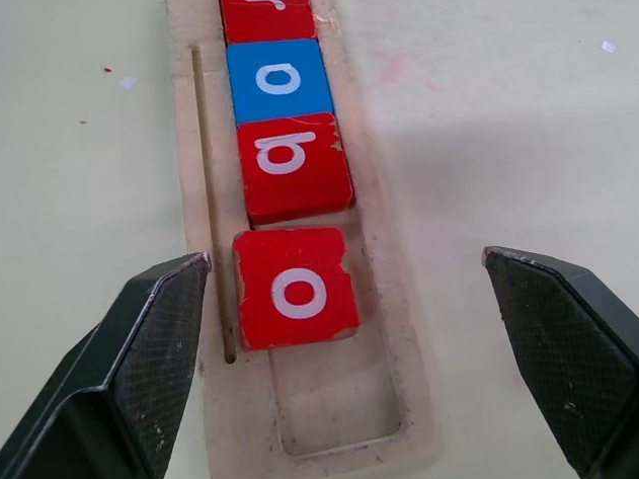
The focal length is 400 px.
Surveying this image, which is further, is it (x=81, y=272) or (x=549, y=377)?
(x=81, y=272)

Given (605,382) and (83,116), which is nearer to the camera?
(605,382)

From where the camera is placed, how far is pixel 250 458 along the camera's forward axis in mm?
93

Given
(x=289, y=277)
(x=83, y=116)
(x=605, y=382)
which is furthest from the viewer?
(x=83, y=116)

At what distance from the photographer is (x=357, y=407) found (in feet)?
0.32

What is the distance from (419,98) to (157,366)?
114 millimetres

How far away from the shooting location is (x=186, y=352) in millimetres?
81

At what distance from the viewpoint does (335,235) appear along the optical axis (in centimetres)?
10.6

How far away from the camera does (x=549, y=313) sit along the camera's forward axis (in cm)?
7.5

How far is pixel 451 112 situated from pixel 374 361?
0.09 meters

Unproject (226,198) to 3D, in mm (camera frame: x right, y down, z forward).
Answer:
(-27, -12, 114)

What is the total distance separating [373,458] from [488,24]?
152 mm

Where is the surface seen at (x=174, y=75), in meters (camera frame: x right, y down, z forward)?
(-0.047, -0.053, 0.128)

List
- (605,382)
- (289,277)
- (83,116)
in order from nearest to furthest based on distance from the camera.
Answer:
1. (605,382)
2. (289,277)
3. (83,116)

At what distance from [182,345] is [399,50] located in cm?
12.1

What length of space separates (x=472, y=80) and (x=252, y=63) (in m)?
0.08

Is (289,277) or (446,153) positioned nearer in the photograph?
(289,277)

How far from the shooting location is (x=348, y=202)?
0.370 feet

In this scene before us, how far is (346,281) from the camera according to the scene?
101 millimetres

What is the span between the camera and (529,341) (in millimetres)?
83

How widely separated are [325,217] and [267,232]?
0.02 meters

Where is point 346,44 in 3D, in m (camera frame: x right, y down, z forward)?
(0.009, -0.068, 0.138)

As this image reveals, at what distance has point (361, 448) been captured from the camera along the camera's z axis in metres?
0.09
